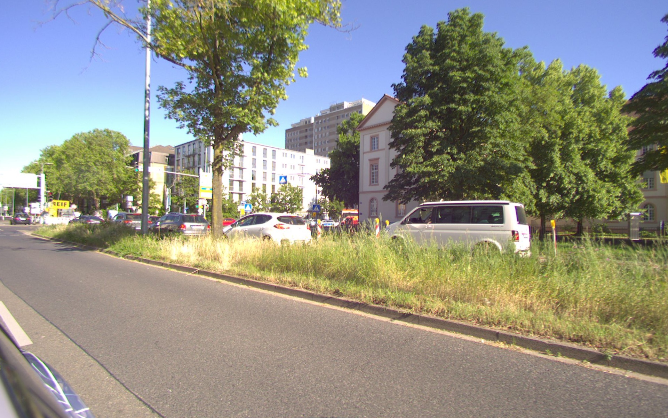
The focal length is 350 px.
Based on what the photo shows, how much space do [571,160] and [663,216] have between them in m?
17.0

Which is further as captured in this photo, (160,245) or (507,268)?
(160,245)

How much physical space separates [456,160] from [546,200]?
14.0 meters

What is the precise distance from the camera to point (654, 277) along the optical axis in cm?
388

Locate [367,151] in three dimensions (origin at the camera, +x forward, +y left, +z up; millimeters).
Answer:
(43128, -4762, 6871)

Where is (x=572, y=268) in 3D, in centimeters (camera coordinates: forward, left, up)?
(476, -333, -81)

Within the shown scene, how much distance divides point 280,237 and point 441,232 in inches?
208

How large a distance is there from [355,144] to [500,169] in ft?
87.6

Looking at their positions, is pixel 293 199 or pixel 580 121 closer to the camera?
pixel 580 121

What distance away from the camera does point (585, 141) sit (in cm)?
3654

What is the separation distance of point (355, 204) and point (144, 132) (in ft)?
121

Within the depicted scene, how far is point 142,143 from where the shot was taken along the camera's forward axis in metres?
14.1

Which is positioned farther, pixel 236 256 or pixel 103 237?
pixel 103 237

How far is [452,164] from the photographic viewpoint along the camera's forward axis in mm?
22161

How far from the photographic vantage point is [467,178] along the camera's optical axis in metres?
21.9

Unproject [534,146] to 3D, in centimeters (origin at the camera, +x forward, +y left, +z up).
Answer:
(3533, -2091, 609)

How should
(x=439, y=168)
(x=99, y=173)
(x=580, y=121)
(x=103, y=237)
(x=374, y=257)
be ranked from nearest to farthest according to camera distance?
(x=374, y=257)
(x=103, y=237)
(x=439, y=168)
(x=580, y=121)
(x=99, y=173)

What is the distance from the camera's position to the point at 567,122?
34.5 meters

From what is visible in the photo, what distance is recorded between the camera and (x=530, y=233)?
31.6ft

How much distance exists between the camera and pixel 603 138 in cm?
3630

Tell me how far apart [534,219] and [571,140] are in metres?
30.6

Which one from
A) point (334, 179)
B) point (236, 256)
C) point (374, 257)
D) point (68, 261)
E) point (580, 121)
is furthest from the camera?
point (334, 179)

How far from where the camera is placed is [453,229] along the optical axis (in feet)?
36.0
